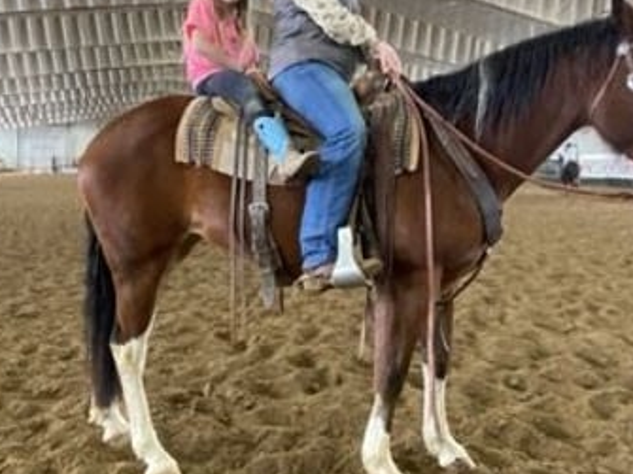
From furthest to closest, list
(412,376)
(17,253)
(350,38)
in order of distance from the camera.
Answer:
(17,253) → (412,376) → (350,38)

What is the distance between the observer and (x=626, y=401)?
3.37m

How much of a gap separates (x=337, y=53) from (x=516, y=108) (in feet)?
2.54

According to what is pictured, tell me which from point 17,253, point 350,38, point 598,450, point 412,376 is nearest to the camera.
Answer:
point 350,38

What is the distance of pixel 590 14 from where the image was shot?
1739cm

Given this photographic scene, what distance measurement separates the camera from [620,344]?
431cm

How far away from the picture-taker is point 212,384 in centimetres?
388

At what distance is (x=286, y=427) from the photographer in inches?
127

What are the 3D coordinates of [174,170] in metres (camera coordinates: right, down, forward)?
(-0.61, -0.30, 2.86)

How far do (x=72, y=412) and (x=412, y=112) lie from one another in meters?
2.32

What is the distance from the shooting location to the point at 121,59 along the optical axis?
3072 cm

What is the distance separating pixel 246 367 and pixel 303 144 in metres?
2.04

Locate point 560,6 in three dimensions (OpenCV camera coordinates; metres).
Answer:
(7.07, -6.67, 17.51)

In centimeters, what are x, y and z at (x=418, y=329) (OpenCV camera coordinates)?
(41, 35, 256)

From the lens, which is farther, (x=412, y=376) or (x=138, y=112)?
(x=412, y=376)

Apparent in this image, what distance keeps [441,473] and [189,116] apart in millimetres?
1818

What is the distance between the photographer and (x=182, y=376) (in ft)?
13.2

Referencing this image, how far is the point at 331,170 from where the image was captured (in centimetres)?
247

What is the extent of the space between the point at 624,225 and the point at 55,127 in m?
62.4

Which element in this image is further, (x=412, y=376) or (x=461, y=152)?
(x=412, y=376)

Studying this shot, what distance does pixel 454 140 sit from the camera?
2.56 m

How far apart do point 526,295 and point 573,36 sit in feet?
12.1
